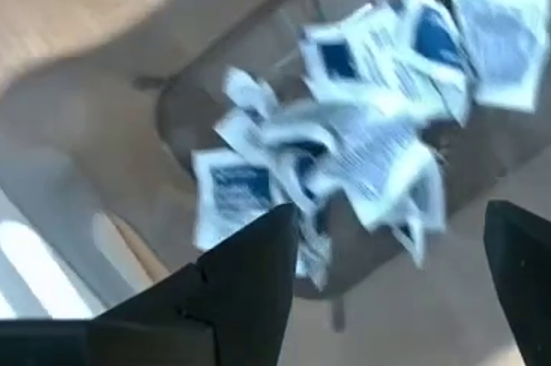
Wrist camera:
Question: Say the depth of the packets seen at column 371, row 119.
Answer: 18.8 centimeters.

